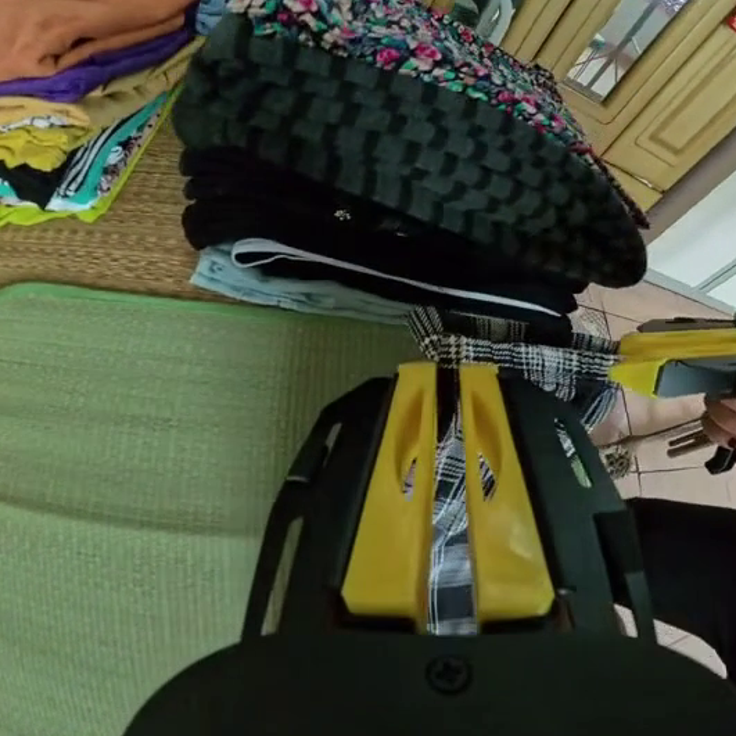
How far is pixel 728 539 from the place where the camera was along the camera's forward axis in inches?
11.17

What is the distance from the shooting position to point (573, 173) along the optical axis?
0.22 metres

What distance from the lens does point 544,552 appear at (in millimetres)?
65

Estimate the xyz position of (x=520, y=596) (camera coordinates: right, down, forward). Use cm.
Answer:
(2.6, 4.1, 5.8)

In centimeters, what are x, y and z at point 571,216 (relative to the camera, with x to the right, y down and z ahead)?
(14.4, -11.3, 24.7)

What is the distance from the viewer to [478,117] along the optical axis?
0.19 metres

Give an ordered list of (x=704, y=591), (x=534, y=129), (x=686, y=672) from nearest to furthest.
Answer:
(x=686, y=672)
(x=534, y=129)
(x=704, y=591)

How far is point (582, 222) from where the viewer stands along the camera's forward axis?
0.25m

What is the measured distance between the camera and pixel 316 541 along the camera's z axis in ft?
0.24

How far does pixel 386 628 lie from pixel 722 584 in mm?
462

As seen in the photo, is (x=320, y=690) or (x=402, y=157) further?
(x=402, y=157)

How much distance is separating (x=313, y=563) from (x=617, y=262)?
341mm

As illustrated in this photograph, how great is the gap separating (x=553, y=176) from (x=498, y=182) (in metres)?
0.04

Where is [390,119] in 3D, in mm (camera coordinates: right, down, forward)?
(7, -139, 196)

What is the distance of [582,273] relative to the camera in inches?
11.92

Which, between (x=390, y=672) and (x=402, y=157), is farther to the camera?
(x=402, y=157)

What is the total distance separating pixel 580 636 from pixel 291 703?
44 mm

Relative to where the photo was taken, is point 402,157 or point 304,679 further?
point 402,157

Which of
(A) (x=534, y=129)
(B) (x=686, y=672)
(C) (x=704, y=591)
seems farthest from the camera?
(C) (x=704, y=591)

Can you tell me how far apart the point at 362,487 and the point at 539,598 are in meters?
0.04

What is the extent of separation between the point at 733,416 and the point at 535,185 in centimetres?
21.2

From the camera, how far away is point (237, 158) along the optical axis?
25.5 cm

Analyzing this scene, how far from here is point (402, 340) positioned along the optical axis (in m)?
0.39
